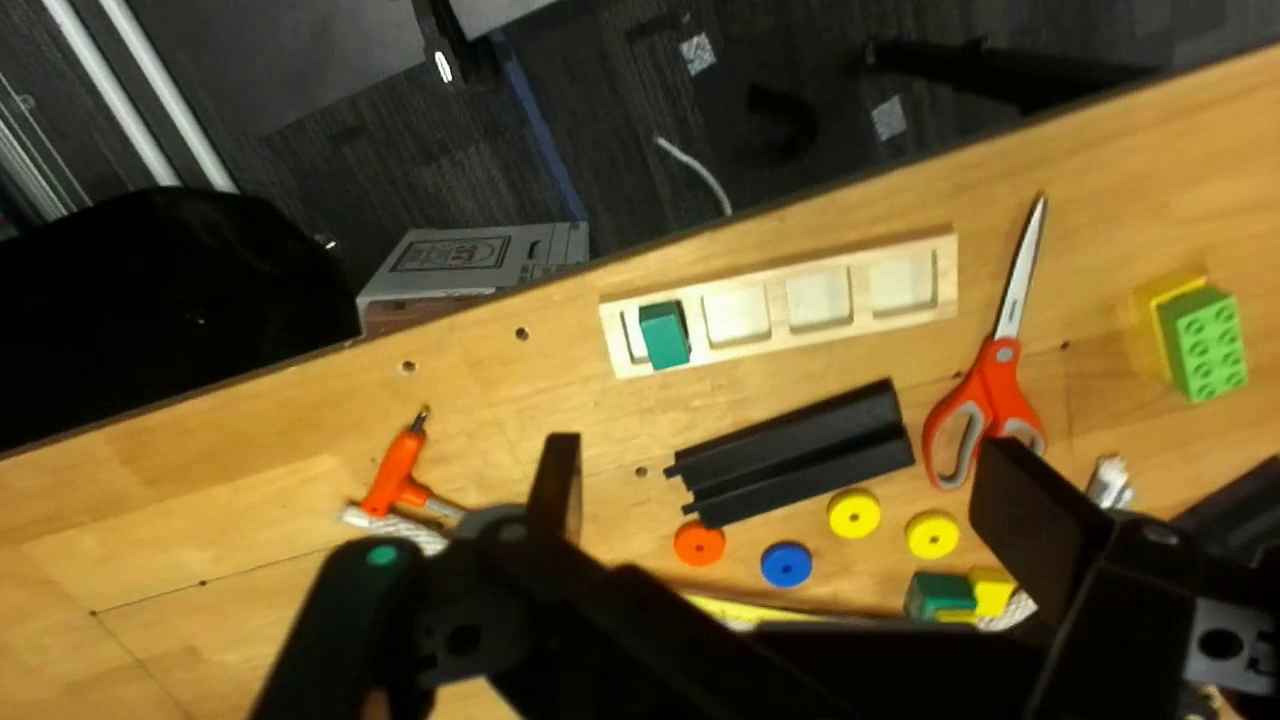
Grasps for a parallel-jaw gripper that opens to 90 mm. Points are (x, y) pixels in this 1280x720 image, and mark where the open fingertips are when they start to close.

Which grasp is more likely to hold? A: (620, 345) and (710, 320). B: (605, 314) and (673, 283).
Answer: A

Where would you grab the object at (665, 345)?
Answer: [[629, 338], [700, 323]]

